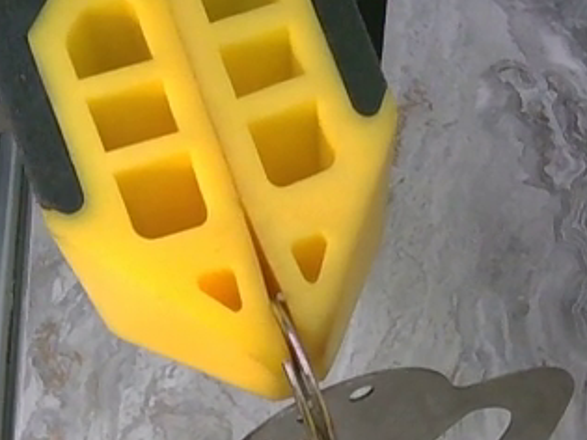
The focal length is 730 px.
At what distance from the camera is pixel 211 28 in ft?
0.341

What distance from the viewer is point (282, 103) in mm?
102

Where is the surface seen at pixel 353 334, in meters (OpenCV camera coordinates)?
(0.026, 0.051, 0.320)

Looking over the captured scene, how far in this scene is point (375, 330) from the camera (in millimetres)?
321

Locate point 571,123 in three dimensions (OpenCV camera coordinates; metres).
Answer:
(0.152, -0.052, 0.403)

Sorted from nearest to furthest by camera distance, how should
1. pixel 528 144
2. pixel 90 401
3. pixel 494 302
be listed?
pixel 90 401 → pixel 494 302 → pixel 528 144

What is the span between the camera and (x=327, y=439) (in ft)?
0.337

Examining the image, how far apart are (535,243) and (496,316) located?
0.048m

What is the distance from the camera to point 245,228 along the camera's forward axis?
0.319 ft

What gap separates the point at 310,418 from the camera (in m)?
0.099

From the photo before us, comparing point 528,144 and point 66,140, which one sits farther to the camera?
point 528,144

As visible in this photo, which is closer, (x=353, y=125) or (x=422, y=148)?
(x=353, y=125)

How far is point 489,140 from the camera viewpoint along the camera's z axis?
0.397m

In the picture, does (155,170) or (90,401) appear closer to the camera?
(155,170)

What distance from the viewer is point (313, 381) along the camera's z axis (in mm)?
96

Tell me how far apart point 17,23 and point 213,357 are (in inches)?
2.09

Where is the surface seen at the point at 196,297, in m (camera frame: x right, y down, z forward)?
(-0.013, 0.010, 0.094)

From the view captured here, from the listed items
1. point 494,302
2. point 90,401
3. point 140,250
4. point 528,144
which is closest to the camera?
point 140,250

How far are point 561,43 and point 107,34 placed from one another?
0.398 m

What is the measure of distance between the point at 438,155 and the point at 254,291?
0.310 meters

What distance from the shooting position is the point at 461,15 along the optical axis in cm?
47.0

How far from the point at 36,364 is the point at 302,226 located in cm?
25.3

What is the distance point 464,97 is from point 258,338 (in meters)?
0.352
